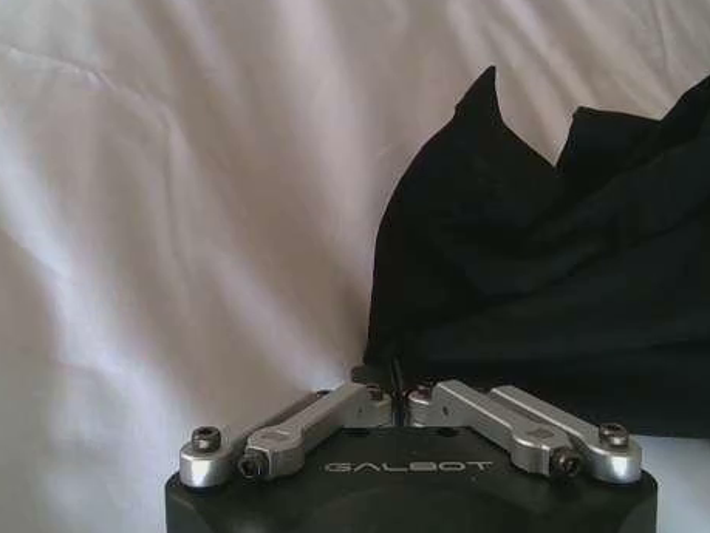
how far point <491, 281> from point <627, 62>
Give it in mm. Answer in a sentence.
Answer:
I get 291 mm.
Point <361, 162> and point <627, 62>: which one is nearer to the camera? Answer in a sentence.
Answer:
That's point <361, 162>.
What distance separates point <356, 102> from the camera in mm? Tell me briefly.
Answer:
Estimated at 265 mm.
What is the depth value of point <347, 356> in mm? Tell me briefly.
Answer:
190 mm, roughly.
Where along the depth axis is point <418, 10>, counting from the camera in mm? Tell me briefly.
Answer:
Roughly 344 mm.
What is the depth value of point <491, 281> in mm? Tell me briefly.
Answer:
Around 226 mm.
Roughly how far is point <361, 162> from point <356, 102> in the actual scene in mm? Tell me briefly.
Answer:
About 38 mm, straight-line.
